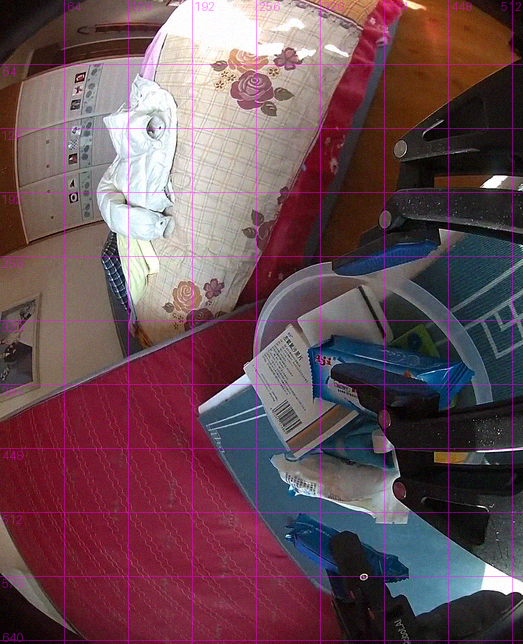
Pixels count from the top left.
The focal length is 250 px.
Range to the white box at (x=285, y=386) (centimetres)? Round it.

20 cm

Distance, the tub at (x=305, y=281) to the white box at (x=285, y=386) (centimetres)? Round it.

9 cm

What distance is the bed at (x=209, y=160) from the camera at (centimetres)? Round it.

63 cm

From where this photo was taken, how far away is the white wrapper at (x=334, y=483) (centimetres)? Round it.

17 cm

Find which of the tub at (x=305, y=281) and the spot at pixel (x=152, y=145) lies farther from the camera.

The spot at pixel (x=152, y=145)

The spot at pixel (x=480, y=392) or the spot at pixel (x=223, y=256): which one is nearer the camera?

The spot at pixel (x=480, y=392)

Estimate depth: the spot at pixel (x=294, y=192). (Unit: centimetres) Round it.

75 cm

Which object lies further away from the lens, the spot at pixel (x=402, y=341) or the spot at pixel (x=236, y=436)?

The spot at pixel (x=236, y=436)

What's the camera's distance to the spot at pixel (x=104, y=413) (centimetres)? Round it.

66 cm

